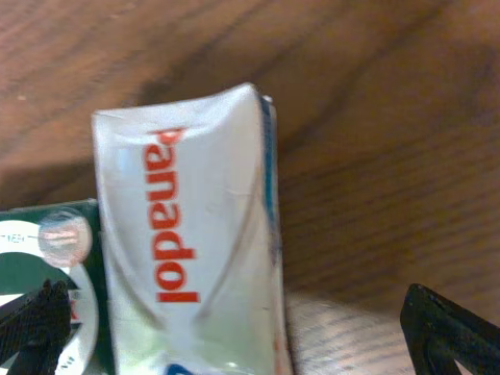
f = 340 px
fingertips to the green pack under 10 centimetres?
yes

